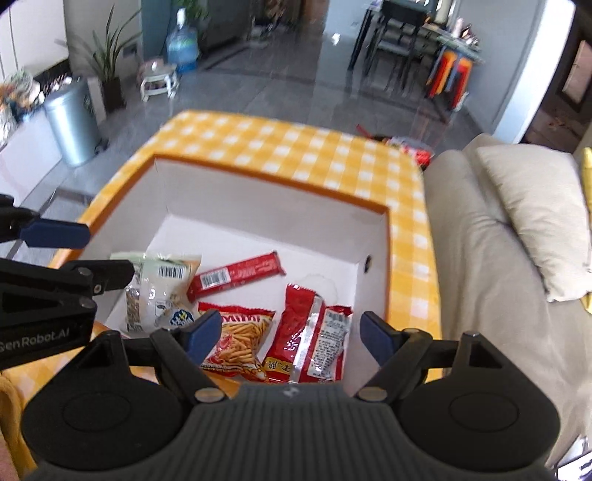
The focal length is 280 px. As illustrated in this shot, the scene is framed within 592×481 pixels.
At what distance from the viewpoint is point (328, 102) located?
5.429 ft

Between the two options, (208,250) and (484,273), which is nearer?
(208,250)

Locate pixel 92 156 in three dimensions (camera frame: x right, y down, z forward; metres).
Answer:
(-0.982, -0.458, 1.050)

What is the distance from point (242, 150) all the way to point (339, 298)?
333mm

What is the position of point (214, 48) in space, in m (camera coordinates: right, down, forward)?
(-0.813, -2.103, 2.260)

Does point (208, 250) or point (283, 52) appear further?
point (283, 52)

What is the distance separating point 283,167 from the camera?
0.476 metres

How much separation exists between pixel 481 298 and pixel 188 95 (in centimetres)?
186.4

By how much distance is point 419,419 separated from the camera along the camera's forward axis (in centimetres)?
4.6

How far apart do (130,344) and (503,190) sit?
2.200ft

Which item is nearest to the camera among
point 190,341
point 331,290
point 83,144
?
point 190,341

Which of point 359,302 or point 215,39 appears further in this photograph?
point 215,39

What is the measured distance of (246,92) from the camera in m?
1.601

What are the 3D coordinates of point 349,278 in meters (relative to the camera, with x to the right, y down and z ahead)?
(0.073, 0.037, 0.352)

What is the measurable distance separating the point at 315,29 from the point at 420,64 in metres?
1.910

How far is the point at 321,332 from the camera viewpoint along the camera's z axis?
0.905 ft

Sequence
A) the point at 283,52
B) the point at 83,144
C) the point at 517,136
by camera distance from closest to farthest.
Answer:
the point at 83,144 < the point at 517,136 < the point at 283,52

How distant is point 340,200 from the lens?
0.291 metres

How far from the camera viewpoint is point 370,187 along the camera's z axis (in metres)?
0.472

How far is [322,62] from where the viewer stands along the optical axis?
2.287 meters

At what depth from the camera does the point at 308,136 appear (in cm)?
54.9

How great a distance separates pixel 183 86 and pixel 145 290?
1934mm

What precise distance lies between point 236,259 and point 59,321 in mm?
279
